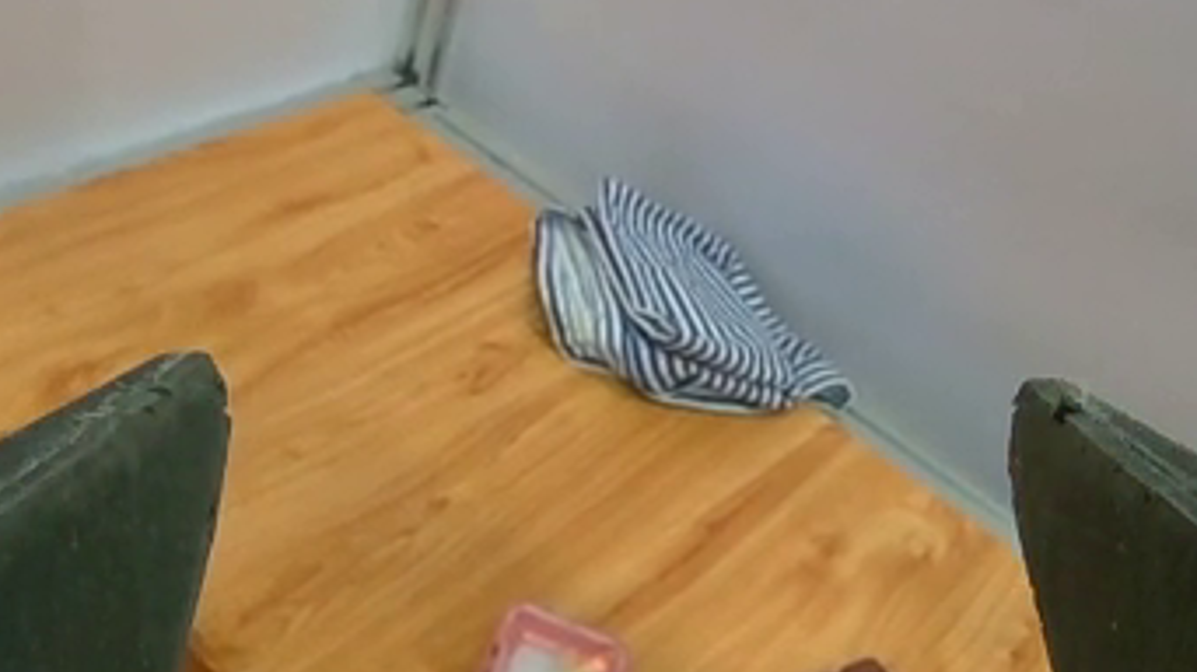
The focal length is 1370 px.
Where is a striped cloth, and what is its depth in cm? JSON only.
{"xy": [649, 295], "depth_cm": 89.1}
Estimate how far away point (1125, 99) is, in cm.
81.8
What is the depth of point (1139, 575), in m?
0.109
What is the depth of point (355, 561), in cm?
69.9
